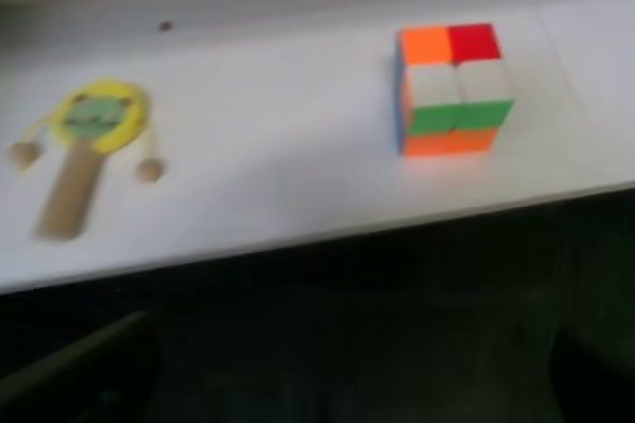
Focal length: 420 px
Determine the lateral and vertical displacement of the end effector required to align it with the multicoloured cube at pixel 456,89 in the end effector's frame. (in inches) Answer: Shift 1.8in right and 0.8in up.
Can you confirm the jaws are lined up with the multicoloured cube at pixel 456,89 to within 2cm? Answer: Nope.
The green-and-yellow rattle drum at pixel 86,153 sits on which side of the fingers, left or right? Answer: Left.
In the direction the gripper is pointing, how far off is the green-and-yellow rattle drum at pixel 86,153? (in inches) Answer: Around 5.9in forward.
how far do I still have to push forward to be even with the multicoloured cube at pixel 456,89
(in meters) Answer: Still 0.137m.
